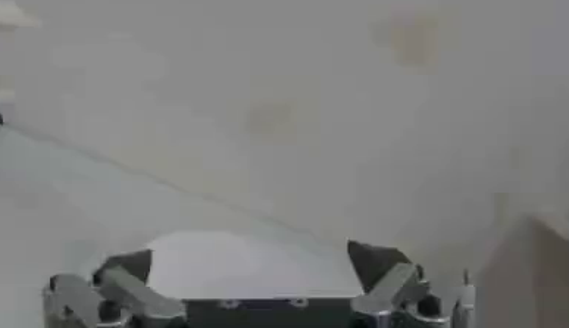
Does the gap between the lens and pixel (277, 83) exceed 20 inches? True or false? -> True.
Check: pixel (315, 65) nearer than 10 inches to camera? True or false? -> False.
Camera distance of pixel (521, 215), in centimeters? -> Roughly 75 centimeters.
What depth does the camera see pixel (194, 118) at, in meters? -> Roughly 0.68 meters.
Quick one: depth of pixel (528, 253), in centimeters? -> Roughly 76 centimeters.
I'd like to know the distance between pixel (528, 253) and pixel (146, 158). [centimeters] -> Roughly 59 centimeters.
